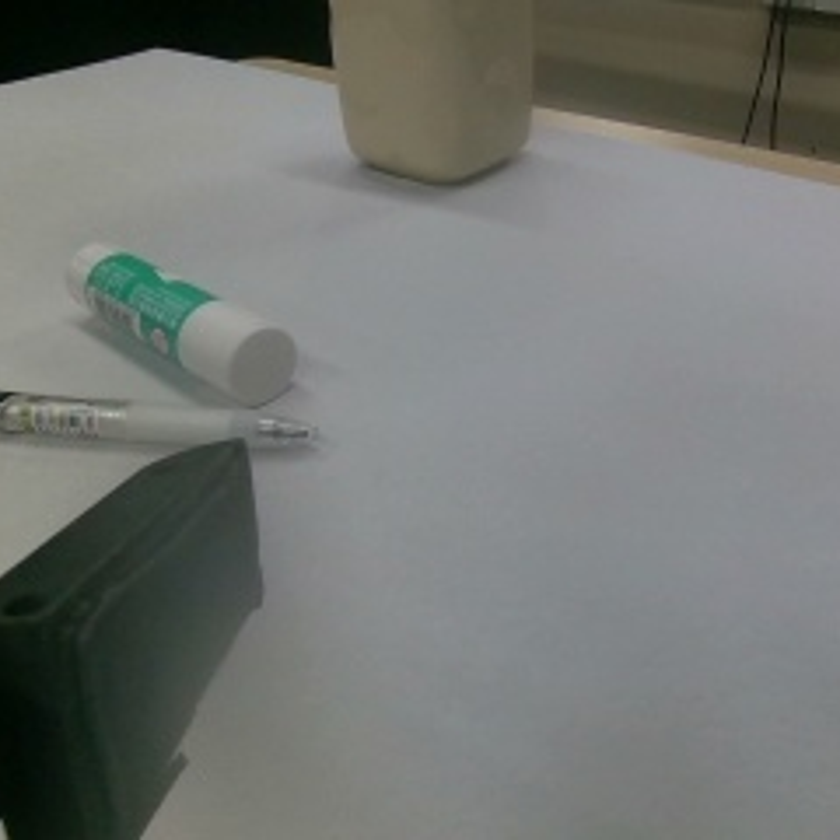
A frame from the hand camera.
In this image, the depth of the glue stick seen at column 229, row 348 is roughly 22.0 cm.
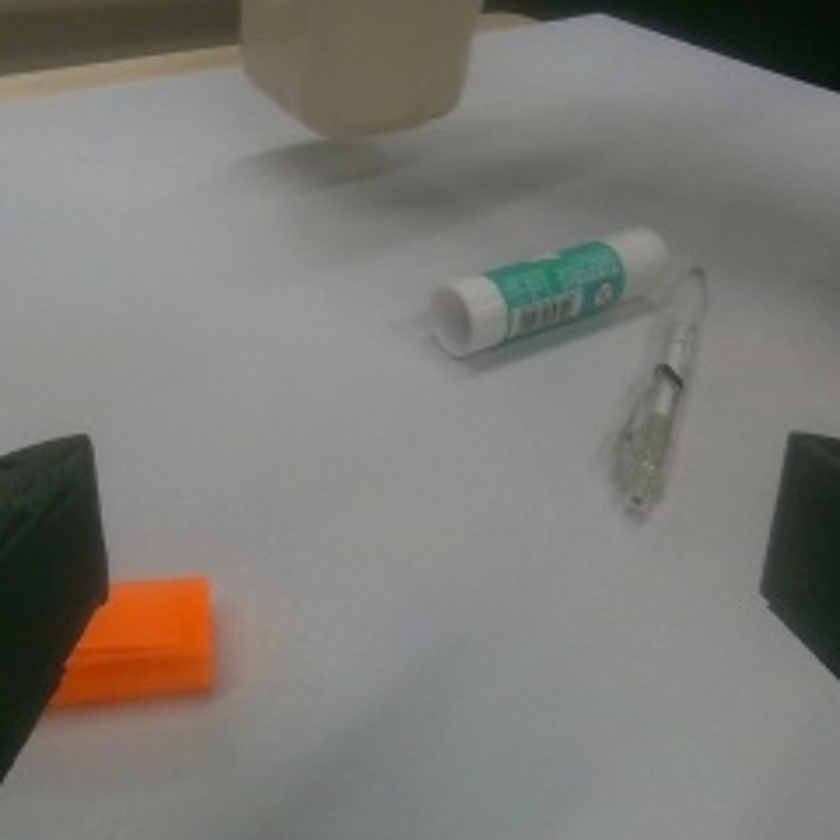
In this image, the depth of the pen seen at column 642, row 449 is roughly 22.7 cm.
